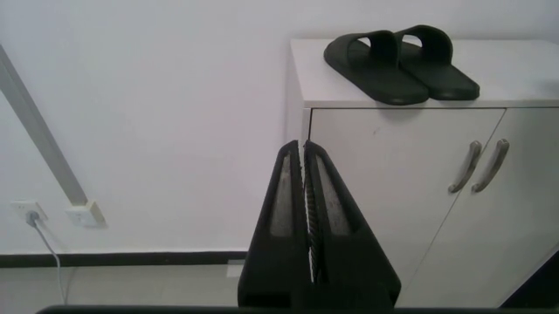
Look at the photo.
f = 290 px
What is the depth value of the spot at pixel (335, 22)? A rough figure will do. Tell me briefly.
Around 0.61 m.
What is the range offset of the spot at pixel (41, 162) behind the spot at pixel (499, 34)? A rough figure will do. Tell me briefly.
The spot at pixel (41, 162) is 0.12 m farther back.
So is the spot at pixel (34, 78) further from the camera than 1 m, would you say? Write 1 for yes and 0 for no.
0
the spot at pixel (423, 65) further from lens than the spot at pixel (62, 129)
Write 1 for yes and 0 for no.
0
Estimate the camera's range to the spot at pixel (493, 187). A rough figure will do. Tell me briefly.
I'd estimate 0.49 m.
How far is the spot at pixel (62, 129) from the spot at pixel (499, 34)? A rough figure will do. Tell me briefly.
roughly 1.09 m
